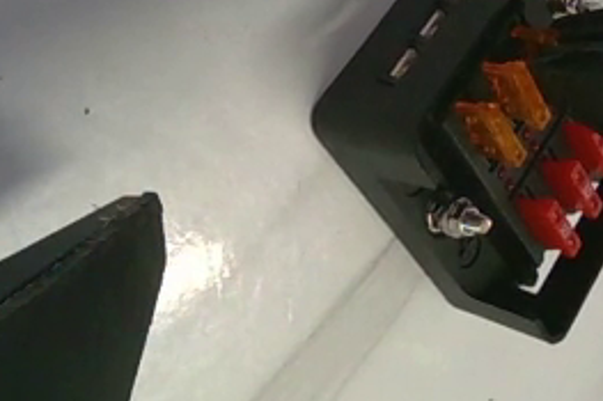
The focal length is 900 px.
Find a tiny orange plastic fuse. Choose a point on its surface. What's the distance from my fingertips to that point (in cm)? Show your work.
Where the fingertips would meet: at (377, 205), depth ≈ 15.0 cm
Tiny orange plastic fuse: at (514, 83), depth ≈ 19.6 cm
Ahead = object depth - fingertip depth = 19.6 - 15.0 = 4.6 cm
Right of the fingertips ≈ 2.8 cm
Down from the fingertips ≈ -2.1 cm
Distance = √(ahead² + right² + down²) = √(4.6² + 2.8² + (-2.1)²) = 5.8 cm
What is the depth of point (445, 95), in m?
0.186
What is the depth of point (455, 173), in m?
0.195
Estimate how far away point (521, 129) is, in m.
0.203
